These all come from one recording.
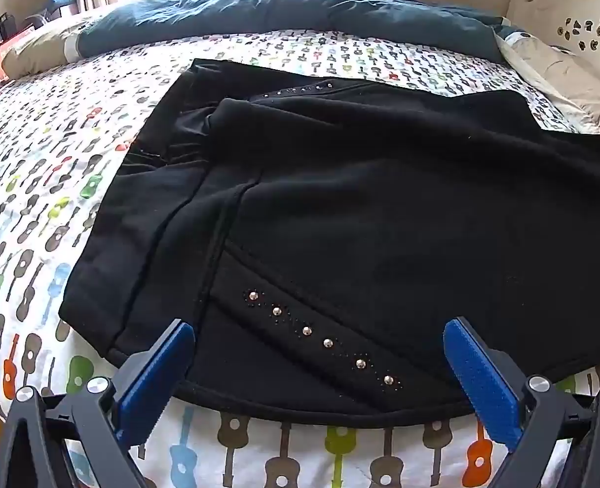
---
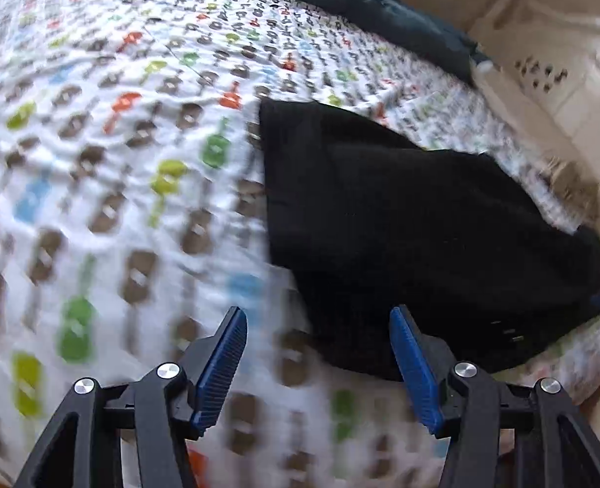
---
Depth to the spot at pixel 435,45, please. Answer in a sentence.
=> It's about 65.2 centimetres away.
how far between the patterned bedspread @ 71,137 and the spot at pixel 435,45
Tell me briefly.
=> Around 87.7 centimetres, point to point.
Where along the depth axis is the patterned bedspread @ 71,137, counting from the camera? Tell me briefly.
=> Estimated at 14.0 centimetres.
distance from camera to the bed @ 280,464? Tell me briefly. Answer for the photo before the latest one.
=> About 11.5 centimetres.
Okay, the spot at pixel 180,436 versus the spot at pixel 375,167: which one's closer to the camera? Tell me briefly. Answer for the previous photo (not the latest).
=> The spot at pixel 180,436, by the look of it.
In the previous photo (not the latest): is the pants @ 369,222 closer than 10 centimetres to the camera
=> No
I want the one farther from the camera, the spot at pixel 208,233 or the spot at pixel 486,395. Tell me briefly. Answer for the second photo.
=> The spot at pixel 208,233.
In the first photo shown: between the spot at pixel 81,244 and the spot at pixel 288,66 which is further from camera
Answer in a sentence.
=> That would be the spot at pixel 288,66.
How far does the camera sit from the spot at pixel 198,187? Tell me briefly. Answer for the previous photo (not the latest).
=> Around 20.7 centimetres.
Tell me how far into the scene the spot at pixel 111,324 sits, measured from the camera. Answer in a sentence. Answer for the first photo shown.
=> It's about 13.6 centimetres away.
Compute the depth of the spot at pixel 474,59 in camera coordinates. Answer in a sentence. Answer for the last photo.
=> I'd say 72.5 centimetres.
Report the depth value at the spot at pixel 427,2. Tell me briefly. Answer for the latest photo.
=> 111.6 centimetres.
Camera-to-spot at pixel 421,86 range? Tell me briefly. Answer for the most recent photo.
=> Depth: 48.7 centimetres.
